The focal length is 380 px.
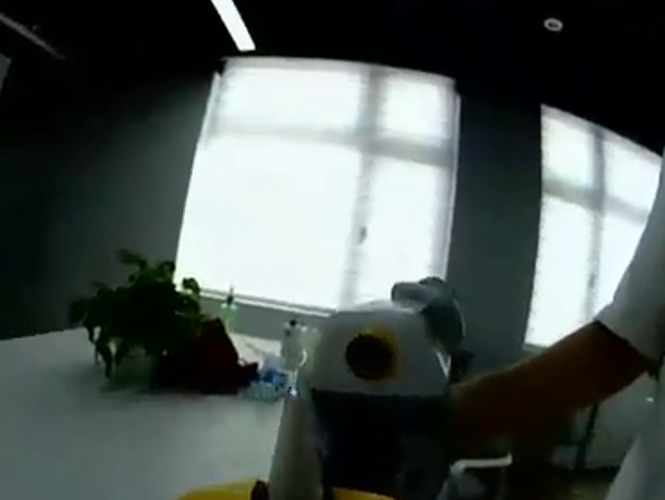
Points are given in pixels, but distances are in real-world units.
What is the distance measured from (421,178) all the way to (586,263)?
4.666 feet

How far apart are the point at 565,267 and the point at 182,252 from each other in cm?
274.6

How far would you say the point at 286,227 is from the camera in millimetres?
2512

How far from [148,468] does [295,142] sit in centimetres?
234.8

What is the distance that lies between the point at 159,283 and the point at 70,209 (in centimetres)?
223.9

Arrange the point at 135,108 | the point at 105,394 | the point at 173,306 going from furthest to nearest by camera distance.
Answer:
the point at 135,108 > the point at 173,306 > the point at 105,394

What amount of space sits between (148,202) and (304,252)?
1185 mm

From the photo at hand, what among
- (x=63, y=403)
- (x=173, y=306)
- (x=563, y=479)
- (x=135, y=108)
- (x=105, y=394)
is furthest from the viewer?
(x=135, y=108)

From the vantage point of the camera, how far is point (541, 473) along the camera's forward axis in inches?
83.42

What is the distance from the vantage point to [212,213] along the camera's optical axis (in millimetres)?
2526

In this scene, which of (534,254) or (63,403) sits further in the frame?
(534,254)

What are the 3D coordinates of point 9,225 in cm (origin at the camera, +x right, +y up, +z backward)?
(-278.3, 35.6, -246.0)

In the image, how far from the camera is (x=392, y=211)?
2.511 m

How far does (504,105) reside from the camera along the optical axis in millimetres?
2507

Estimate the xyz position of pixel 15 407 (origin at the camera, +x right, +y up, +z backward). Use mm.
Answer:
(-651, -298, -530)

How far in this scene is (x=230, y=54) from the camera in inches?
102.80

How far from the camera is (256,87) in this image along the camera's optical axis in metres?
2.613

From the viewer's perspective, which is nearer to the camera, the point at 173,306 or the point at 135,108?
the point at 173,306

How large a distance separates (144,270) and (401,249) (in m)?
1.792

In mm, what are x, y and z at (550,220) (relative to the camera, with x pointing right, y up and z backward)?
(1590, 274, -2449)

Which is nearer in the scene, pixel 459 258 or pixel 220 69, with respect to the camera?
pixel 459 258

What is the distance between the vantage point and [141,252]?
8.071 ft

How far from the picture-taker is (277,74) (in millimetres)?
2620
